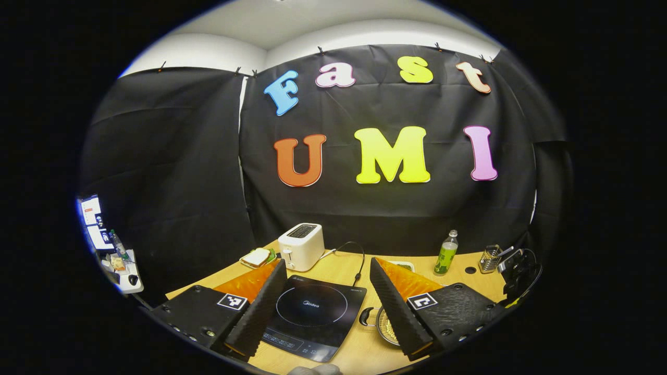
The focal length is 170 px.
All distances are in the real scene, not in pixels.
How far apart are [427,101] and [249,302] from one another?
3.087ft

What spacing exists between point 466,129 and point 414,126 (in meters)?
0.276

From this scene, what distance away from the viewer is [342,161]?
78.4 cm

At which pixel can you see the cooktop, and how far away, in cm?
[312,313], 31.3 cm

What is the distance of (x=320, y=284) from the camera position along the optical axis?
0.445 metres

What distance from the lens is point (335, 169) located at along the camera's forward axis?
2.617ft

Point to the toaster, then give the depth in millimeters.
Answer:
(301,246), 552 millimeters

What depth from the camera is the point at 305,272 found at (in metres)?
0.576

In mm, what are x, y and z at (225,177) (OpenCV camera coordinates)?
(-673, -92, 893)

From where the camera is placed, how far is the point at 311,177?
33.01 inches

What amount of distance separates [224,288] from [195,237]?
3.253 feet

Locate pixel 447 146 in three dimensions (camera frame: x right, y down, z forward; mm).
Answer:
(530, -231, 611)

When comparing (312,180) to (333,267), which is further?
(312,180)

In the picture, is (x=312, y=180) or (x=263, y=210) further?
(x=263, y=210)

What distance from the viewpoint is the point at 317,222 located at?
33.23 inches

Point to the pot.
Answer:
[384, 325]

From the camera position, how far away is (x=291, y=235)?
612 mm

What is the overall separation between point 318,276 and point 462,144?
2.934ft

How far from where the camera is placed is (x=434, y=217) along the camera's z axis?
654mm

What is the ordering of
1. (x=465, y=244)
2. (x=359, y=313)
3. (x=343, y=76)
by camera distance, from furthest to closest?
(x=343, y=76) > (x=465, y=244) > (x=359, y=313)
